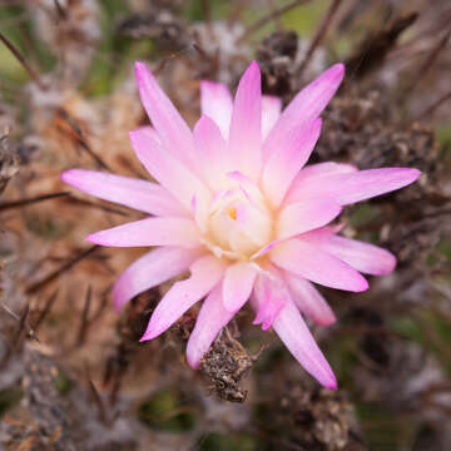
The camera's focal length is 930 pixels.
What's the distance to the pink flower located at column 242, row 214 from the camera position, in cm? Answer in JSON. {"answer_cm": 11.1}
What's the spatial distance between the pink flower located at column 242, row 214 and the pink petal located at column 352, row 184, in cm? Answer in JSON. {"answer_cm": 1.4}
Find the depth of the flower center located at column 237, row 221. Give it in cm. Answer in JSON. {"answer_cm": 11.1}
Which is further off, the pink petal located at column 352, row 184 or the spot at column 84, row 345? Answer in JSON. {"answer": "spot at column 84, row 345"}
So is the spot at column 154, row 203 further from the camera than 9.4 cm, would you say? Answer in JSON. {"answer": true}
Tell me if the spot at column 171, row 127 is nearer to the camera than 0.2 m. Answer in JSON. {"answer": true}
